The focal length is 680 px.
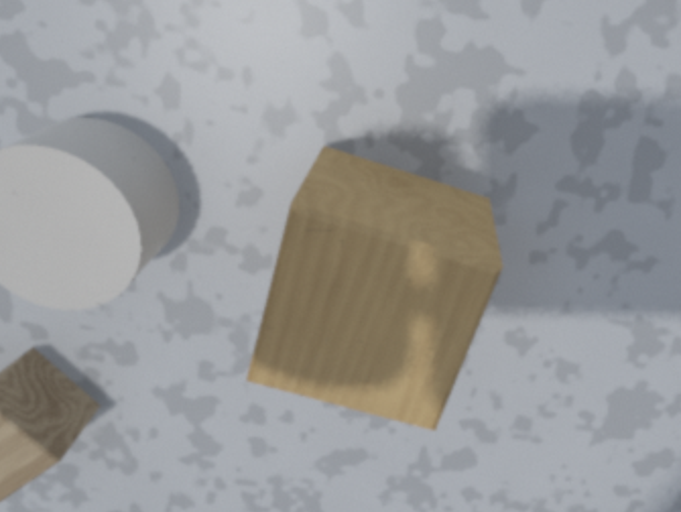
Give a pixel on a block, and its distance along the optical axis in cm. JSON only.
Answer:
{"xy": [13, 427], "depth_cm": 20.4}

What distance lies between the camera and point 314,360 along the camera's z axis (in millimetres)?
159

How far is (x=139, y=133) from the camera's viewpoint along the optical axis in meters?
0.192

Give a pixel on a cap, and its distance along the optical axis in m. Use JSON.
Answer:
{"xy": [70, 212], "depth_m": 0.174}

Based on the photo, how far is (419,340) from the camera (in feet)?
0.503

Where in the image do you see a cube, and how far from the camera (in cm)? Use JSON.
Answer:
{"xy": [377, 289], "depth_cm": 14.9}

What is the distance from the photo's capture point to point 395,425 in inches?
8.75

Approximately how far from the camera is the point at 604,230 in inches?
7.29

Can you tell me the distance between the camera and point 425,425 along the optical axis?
0.163 metres
